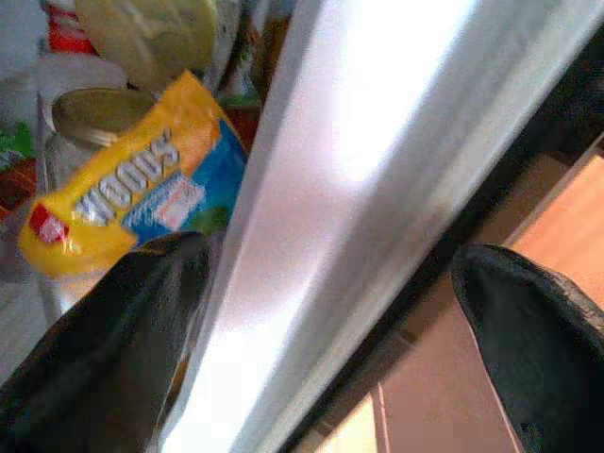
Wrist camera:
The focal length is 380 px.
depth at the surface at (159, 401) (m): 0.082
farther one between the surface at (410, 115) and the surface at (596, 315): surface at (410, 115)
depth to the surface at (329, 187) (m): 0.102
